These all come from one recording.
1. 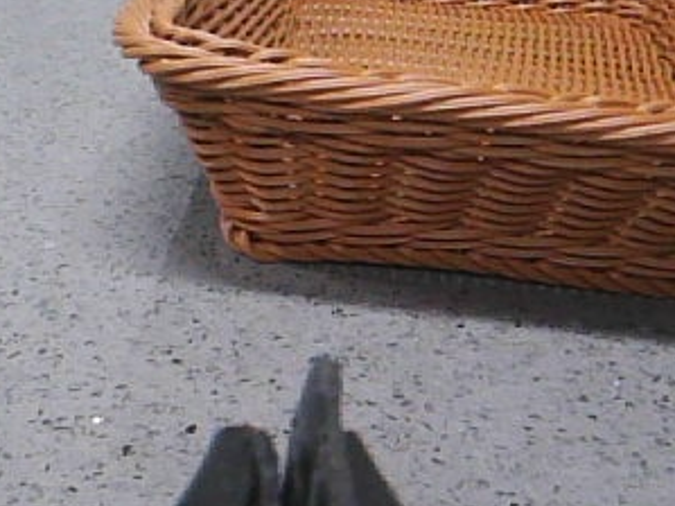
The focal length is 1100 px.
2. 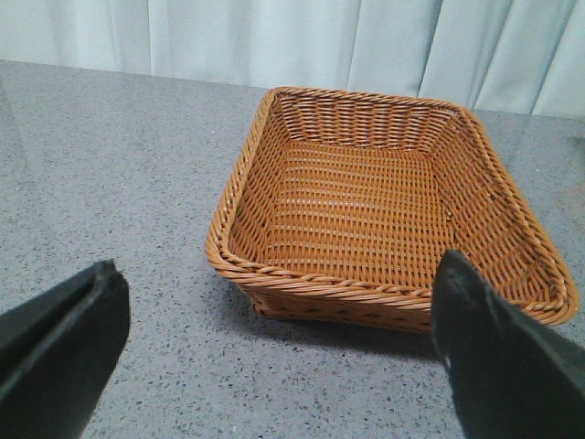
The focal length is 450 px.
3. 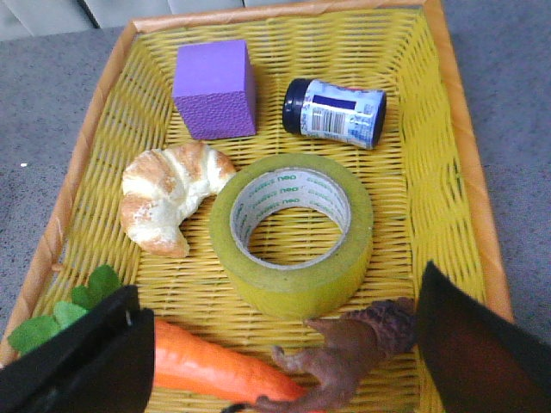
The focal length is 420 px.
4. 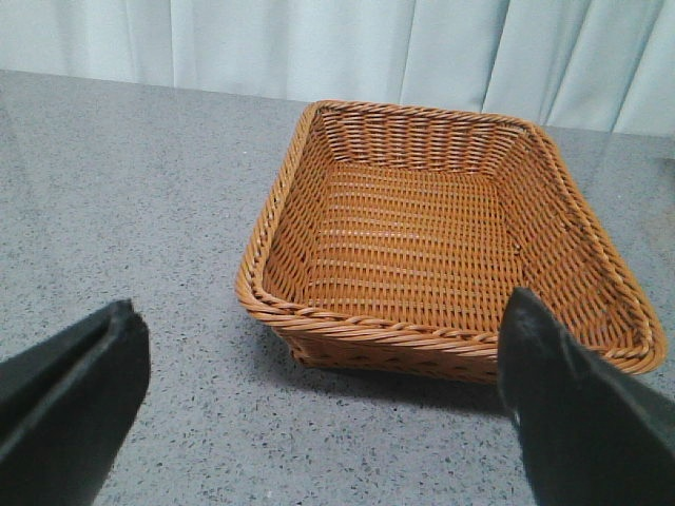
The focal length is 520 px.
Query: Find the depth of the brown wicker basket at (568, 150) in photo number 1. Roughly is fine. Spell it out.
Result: twenty-seven centimetres
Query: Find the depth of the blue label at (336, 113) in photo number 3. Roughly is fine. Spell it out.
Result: thirty-three centimetres
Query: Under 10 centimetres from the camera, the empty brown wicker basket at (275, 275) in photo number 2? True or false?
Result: false
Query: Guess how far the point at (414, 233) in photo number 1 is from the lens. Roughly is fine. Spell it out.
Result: thirty-one centimetres
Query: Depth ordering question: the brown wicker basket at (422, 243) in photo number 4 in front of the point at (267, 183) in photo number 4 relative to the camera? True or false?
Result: true
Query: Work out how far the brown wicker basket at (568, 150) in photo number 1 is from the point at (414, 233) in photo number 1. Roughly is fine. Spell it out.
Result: five centimetres
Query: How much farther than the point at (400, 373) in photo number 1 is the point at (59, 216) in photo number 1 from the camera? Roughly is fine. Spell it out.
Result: six centimetres
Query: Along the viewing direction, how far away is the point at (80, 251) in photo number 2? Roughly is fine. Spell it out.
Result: thirty-seven centimetres
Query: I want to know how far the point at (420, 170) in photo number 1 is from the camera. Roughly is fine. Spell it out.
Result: twenty-eight centimetres
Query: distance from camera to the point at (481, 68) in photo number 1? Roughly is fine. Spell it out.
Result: forty-seven centimetres
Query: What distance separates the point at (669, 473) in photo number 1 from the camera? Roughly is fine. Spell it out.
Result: twenty-five centimetres
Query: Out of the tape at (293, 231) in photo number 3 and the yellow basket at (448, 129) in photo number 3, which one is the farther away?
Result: the tape
